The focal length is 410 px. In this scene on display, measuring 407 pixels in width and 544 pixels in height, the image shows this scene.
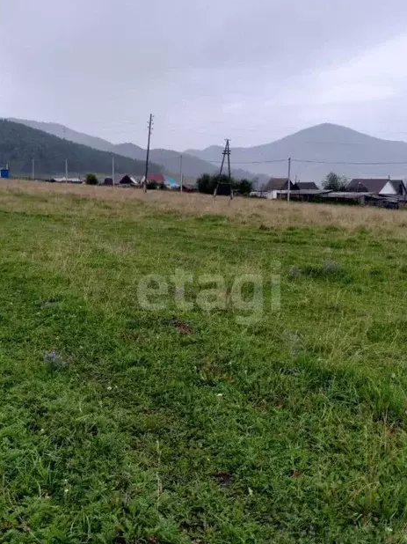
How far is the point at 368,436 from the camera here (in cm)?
271

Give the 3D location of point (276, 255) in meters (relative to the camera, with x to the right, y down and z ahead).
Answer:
(1.64, -0.36, 9.18)

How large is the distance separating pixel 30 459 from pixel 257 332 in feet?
8.80

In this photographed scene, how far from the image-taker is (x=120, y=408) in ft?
9.76

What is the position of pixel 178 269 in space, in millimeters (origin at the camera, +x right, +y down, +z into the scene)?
(-429, -35, 7159)

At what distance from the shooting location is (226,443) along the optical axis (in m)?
2.63

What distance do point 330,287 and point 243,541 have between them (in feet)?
17.3

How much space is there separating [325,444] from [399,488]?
52cm

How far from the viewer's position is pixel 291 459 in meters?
2.50

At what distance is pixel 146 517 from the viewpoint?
2.03m

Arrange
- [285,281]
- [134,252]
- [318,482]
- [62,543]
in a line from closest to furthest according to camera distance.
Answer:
[62,543] < [318,482] < [285,281] < [134,252]

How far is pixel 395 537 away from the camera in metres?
1.92

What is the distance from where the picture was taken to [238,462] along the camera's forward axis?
2.47 metres

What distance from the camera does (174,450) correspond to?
101 inches

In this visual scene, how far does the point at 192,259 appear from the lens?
27.2 feet

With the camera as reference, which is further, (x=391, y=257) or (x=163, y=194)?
(x=163, y=194)

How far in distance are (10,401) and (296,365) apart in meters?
2.34

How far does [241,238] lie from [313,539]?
33.0 feet

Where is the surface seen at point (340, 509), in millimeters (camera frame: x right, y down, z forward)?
(741, 1279, 2136)

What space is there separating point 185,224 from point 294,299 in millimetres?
8695

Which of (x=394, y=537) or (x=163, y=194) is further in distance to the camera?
(x=163, y=194)

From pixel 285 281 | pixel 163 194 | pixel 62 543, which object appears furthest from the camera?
pixel 163 194

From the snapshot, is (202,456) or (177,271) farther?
(177,271)
